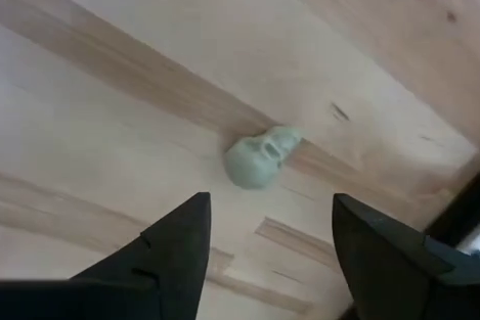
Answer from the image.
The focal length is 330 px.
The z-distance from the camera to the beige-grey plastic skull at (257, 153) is 14.4 cm.
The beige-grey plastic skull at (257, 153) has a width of 2.0 cm.
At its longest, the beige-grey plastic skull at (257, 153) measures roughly 3.5 cm.
